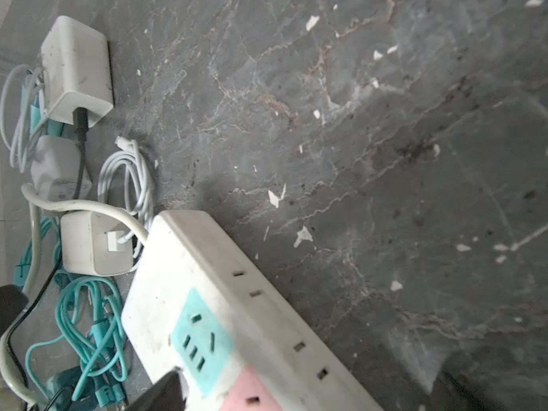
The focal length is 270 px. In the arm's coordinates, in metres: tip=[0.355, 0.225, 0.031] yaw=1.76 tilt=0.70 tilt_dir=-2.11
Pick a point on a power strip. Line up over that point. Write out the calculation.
Power strip: at (278, 409)
Where the gripper would land: (314, 382)
Offset right in the picture ≈ -0.011 m
Offset up in the picture ≈ -0.010 m
Picture right, in the arm's axes = (cos(yaw), sin(yaw)) = (cos(1.76), sin(1.76)) = (-0.188, 0.982)
Picture up, in the arm's axes = (-sin(yaw), cos(yaw)) = (-0.982, -0.188)
Move = offset right × picture right + offset up × picture up = -0.011 × (-0.188, 0.982) + (-0.010) × (-0.982, -0.188) = (0.012, -0.009) m
Target = tip + move = (0.355, 0.225) + (0.012, -0.009) = (0.367, 0.216) m
Length of the move = √(0.012² + (-0.009)²) = 0.015 m
Lined up before moving (within 0.02 m)? 0.015 < 0.02, so yes
